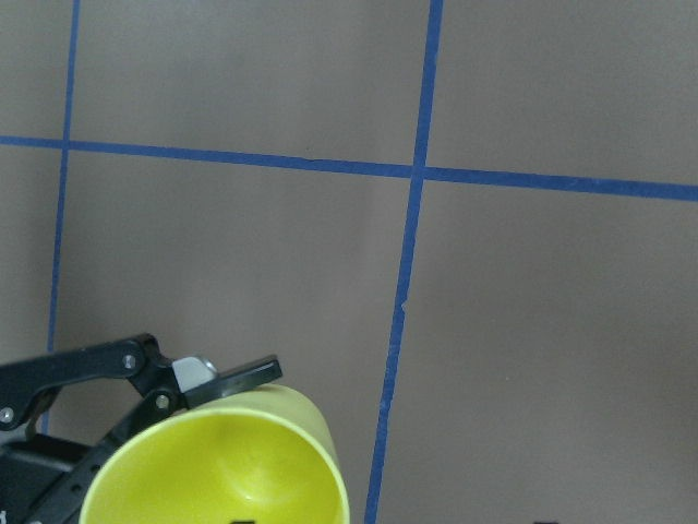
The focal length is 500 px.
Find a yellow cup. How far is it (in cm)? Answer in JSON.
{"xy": [248, 457], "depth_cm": 21.2}
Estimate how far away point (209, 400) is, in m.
0.190
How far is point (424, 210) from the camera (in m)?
0.385
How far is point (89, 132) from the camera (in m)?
0.532
